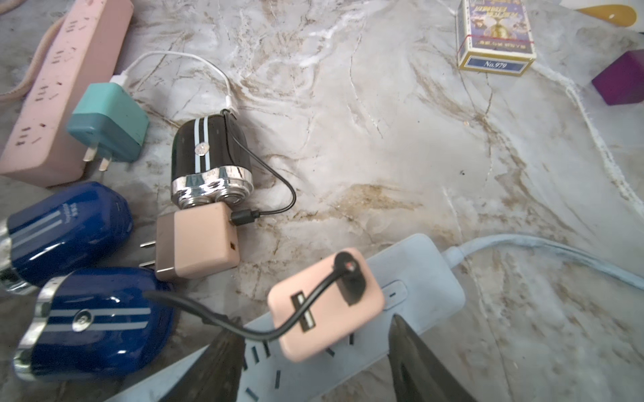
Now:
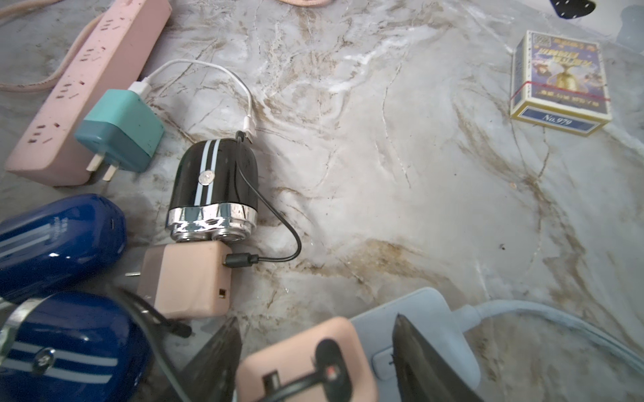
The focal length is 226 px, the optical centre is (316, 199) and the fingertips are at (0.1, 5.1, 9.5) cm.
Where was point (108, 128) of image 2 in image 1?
[99, 118]
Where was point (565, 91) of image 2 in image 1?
[499, 39]
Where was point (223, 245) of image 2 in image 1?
[226, 205]
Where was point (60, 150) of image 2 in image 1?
[52, 147]
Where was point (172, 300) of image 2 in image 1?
[190, 255]
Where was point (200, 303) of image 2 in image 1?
[216, 253]
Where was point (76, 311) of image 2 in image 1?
[101, 279]
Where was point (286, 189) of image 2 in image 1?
[274, 155]
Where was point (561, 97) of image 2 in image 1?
[496, 45]
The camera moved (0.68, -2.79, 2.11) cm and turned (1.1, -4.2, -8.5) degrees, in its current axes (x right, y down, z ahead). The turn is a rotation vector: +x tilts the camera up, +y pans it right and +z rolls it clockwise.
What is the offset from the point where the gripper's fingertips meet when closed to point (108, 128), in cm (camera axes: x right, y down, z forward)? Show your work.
Same point in image 1: (99, 118)
Lens distortion: small
Without the rotation = (99, 118) rotated by (-1.1, 4.2, 8.5) degrees = (143, 100)
Shift in x = 143 - 108 = 35 px
Pixels from centre = 143 - 316 = -173 px
Depth = (focal length · move right - pixels from centre · move ahead) / shift = (226 · 0.68 - (-173) · 2.11) / 35 = (153.68 - (-365.03)) / 35 = 518.71 / 35 = 14.8 cm
Right of the camera ≈ -13.7 cm
Down from the camera ≈ -4.3 cm
From the fingertips = (right, down, depth) - fingertips = (-13.7, -4.3, 14.8) - (0.1, 5.1, 9.5) = (-13.8, -9.4, 5.3) cm
If I closed now, would that point be between the fingertips? no
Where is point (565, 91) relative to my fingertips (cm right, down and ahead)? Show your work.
Same point in image 1: (499, 39)
Lens distortion: small, but non-square pixels can throw off triangulation
Estimated depth ≈ 17.9 cm
Right of the camera ≈ 19.8 cm
Down from the camera ≈ -8.0 cm
From the fingertips = (right, down, depth) - fingertips = (19.8, -8.0, 17.9) - (0.1, 5.1, 9.5) = (19.7, -13.1, 8.4) cm
If I closed now, would that point be between the fingertips? no
